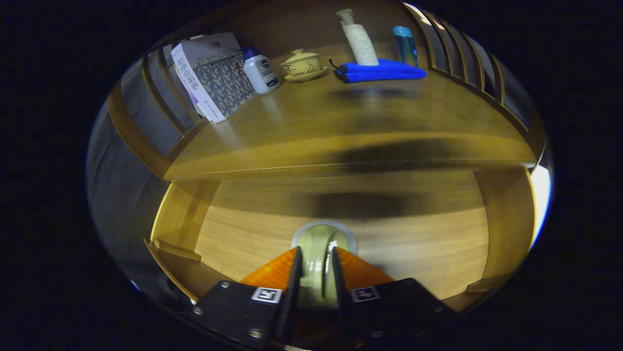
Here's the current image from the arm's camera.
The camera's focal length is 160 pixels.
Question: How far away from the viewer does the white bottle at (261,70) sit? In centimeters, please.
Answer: 20.2

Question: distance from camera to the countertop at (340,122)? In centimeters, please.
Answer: 11.5

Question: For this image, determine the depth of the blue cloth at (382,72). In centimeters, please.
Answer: 15.9

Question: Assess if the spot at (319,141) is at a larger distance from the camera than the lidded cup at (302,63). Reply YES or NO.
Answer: NO

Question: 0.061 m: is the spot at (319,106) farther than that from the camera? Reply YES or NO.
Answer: YES

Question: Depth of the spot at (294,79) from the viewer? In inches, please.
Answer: 8.9

